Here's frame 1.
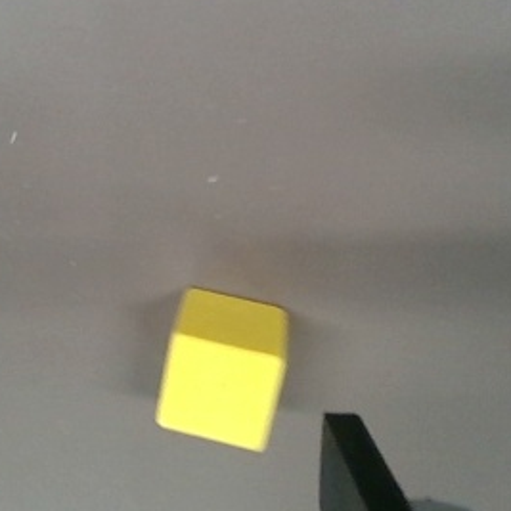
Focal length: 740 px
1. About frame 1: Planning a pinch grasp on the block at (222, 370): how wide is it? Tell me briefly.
Measured across, the block at (222, 370) comes to 5.1 cm.
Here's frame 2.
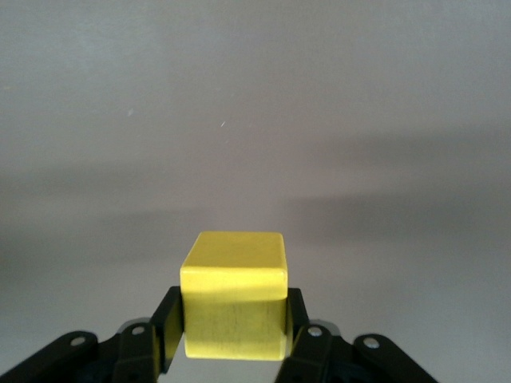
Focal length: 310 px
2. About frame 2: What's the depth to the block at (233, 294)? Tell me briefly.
The distance from the camera to the block at (233, 294) is 14.0 cm.
